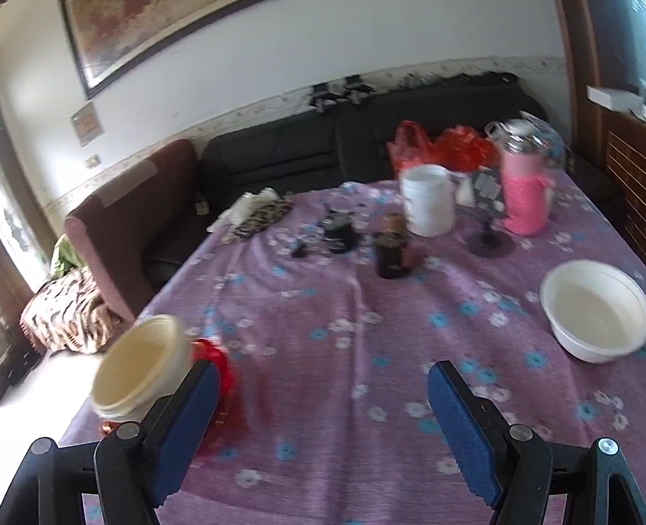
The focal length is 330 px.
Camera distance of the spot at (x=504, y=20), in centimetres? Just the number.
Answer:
120.9
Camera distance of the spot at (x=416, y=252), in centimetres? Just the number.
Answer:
52.0
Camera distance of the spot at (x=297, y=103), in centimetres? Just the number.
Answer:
173.0
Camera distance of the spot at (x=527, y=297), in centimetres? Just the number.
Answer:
38.4
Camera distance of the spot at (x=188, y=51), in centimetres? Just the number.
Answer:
160.8
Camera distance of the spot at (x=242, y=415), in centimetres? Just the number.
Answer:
36.1
